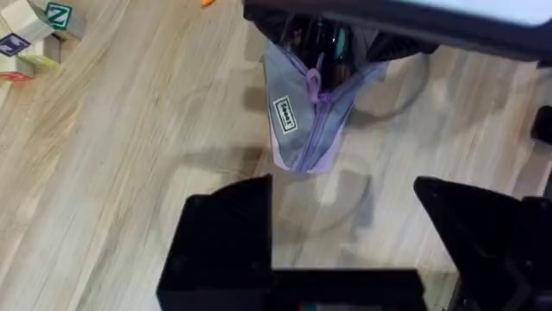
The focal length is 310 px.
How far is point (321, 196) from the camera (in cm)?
39.5
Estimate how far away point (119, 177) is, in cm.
38.7
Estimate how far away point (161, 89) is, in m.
0.395
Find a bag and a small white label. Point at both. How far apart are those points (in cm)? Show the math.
Bag: pixel (309, 111), depth: about 33.0 cm
Small white label: pixel (286, 117), depth: about 34.4 cm
Offset across the image: about 2.3 cm
Depth offset = 34.4 - 33.0 = 1.4 cm
Distance = sqrt(offset across the image^2 + depth offset^2) = sqrt(2.3^2 + 1.4^2) = 2.7 cm
